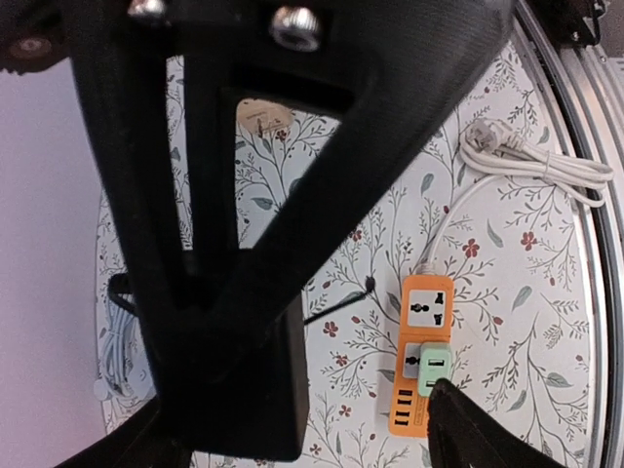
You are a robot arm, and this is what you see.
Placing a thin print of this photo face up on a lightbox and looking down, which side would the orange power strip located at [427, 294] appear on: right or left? Right
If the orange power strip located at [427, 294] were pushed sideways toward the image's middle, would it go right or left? Left
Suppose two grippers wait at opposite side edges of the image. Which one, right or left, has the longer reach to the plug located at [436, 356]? Left
